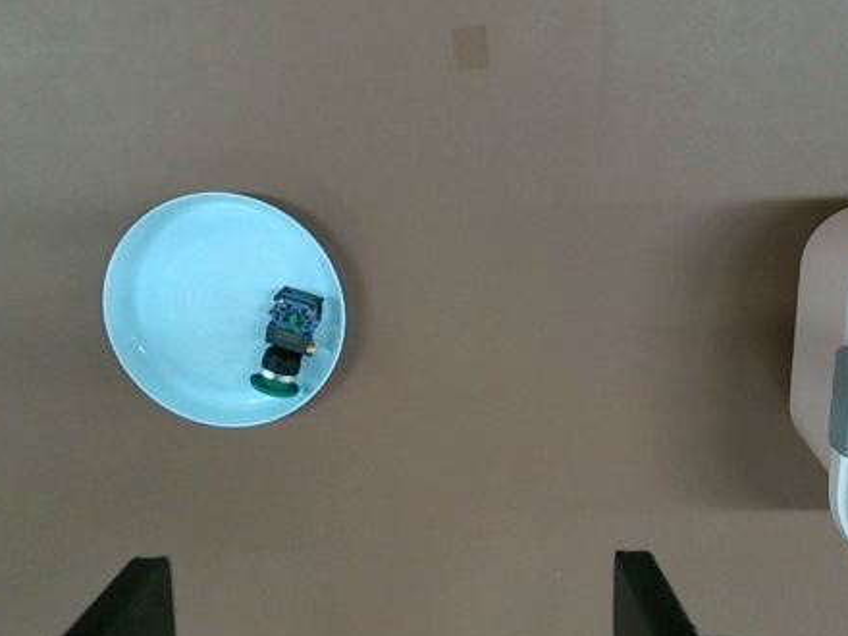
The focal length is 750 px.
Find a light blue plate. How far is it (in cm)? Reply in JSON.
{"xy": [197, 270], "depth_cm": 57.5}
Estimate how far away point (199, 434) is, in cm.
60.9
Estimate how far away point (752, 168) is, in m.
0.545
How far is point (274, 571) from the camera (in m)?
0.637
